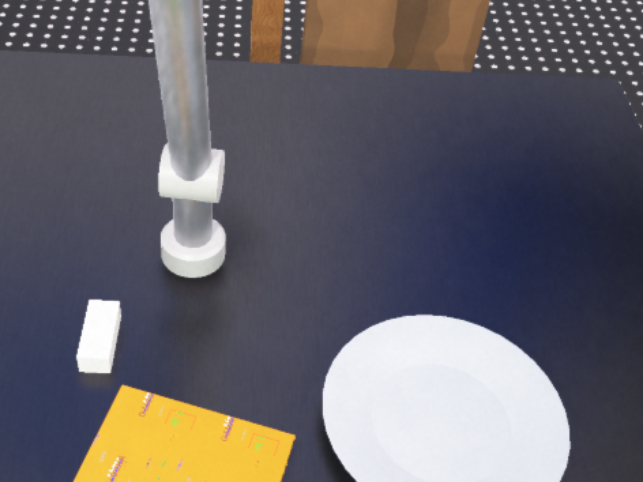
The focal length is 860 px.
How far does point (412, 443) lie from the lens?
808 mm

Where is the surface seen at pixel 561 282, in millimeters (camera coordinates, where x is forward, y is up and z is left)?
(975, -46, -267)

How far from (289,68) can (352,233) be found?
329mm

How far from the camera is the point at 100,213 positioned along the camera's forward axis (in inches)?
38.54

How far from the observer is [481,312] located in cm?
93.3

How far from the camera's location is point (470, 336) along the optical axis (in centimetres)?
88.6

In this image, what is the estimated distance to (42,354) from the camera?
83.6 cm

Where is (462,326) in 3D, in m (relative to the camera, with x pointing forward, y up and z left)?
(0.891, -0.087, -0.144)

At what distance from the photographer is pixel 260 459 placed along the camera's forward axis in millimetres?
772

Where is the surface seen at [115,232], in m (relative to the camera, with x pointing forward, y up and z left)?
(0.961, 0.010, 0.235)

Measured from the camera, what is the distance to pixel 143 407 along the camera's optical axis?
2.610 ft

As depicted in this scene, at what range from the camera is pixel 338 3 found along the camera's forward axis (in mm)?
1946

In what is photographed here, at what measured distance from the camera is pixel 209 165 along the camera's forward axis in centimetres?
83.0
